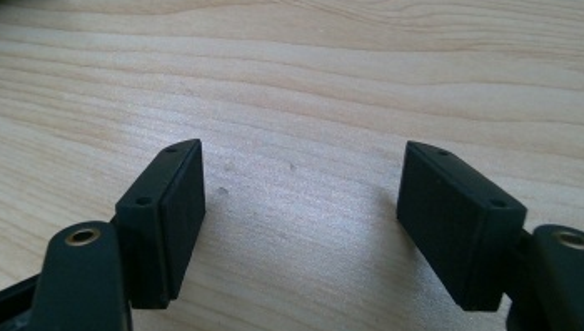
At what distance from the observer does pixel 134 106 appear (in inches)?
4.83

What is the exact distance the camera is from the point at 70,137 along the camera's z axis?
11.6cm

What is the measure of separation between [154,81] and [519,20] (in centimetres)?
14.8

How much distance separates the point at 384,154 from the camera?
11.9cm

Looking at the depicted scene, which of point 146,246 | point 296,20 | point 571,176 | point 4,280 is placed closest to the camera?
point 146,246

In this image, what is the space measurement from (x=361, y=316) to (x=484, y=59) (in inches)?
4.20

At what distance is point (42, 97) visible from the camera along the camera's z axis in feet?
0.402

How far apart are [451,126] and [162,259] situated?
10.2 cm

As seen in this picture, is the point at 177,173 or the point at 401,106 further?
the point at 401,106

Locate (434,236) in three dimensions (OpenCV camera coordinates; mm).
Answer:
(31, 15, 81)

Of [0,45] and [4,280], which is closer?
[4,280]

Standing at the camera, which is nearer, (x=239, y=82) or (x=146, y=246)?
(x=146, y=246)

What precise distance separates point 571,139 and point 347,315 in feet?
0.316

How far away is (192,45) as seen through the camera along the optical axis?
13.7 cm

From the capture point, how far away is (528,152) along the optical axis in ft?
0.400

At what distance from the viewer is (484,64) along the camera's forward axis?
13.9 centimetres

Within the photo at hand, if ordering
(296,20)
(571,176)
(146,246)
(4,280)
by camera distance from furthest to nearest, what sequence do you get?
(296,20), (571,176), (4,280), (146,246)

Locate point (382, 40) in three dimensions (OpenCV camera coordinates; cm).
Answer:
(3.5, -4.9, 14.3)

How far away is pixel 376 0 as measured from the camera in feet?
0.503

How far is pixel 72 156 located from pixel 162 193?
65mm

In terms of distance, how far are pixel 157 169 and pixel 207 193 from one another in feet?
0.114

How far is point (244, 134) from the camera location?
0.393ft

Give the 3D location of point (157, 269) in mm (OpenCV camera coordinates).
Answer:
(-25, 19, 67)
